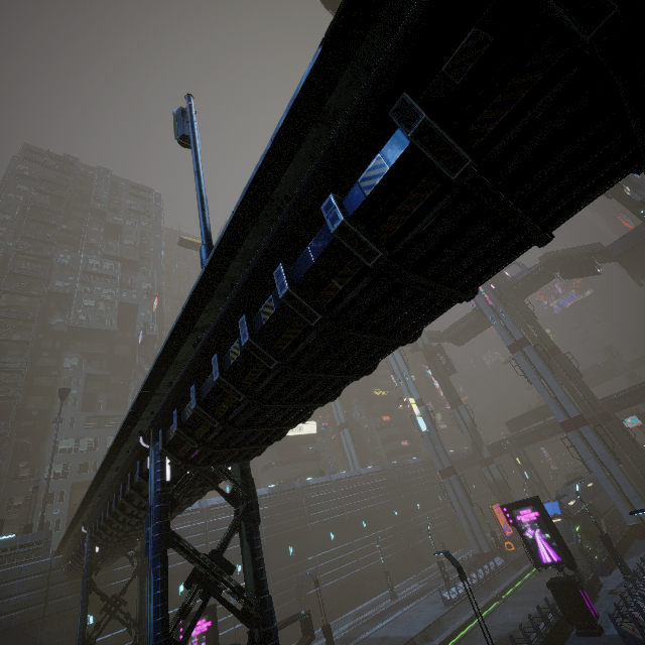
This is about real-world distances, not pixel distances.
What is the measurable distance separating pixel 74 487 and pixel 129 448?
40.4 metres

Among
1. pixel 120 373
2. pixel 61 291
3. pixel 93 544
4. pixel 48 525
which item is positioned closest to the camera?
pixel 93 544

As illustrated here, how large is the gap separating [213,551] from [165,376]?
16.2 ft

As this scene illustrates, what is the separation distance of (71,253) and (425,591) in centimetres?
6880

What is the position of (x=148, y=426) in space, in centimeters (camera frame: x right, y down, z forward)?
(-558, 335, 1036)

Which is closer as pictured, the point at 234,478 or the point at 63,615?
the point at 234,478

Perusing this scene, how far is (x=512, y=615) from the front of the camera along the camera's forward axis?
24172mm

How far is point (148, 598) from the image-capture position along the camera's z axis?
7.97 m

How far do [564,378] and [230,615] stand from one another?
45.2 metres

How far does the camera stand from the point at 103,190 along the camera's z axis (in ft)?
223

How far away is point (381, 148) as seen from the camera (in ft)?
13.2

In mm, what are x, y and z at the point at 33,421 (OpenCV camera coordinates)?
(-37016, 12726, 41344)

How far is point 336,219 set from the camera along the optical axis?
4062 millimetres

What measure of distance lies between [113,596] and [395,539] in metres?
38.0

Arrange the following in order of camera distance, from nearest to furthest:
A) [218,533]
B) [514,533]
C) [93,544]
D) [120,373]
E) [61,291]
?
1. [93,544]
2. [218,533]
3. [514,533]
4. [61,291]
5. [120,373]

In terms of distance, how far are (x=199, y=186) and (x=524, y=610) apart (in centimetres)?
3513

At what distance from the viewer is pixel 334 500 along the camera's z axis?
42.3m

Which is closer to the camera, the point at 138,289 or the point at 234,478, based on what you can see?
the point at 234,478

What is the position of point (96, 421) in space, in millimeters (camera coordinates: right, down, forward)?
(-31746, 13929, 45250)

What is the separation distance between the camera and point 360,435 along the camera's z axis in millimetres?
68250

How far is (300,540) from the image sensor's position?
3703 centimetres

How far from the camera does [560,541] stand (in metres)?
17.4

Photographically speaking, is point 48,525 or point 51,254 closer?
point 48,525
